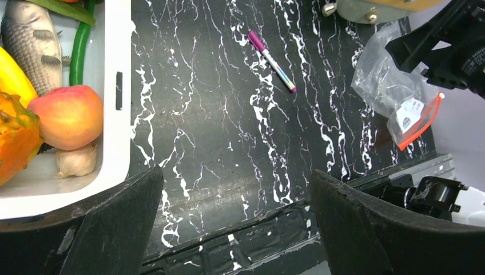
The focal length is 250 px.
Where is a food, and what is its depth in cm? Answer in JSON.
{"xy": [20, 140], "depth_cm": 21.3}
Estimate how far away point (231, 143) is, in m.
0.43
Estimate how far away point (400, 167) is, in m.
0.61
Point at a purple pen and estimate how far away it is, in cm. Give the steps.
Pixel: (253, 37)
Edges: (249, 32), (294, 92)
Size in the image = √((294 − 249)² + (92 − 32)²) = 75 px
Actual size ≈ 14.0 cm
Depth = focal length × actual size / size in the image = 250 × 14.0 / 75 = 46.7 cm
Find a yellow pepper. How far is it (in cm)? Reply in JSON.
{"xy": [15, 85], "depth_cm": 26.5}
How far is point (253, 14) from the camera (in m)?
0.47
